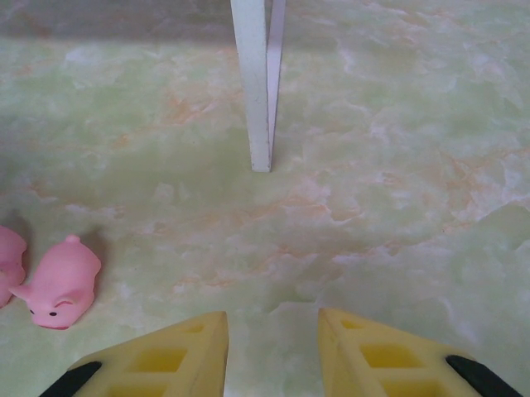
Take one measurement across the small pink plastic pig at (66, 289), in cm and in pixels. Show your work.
True size: about 3.5 cm
Opposite edges: (40, 263), (86, 310)
Size in pixels = sqrt((86 - 40)^2 + (310 - 263)^2) = 66 px
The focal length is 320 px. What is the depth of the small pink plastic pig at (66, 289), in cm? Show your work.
Distance = focal length * true size / size in pixels = 320 * 3.5 / 66 = 17.0 cm
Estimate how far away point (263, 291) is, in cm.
18.8
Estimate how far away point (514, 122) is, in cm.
23.9
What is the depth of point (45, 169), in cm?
22.6
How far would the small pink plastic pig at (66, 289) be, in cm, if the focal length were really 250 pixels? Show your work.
Distance = focal length * true size / size in pixels = 250 * 3.5 / 66 = 13.3 cm
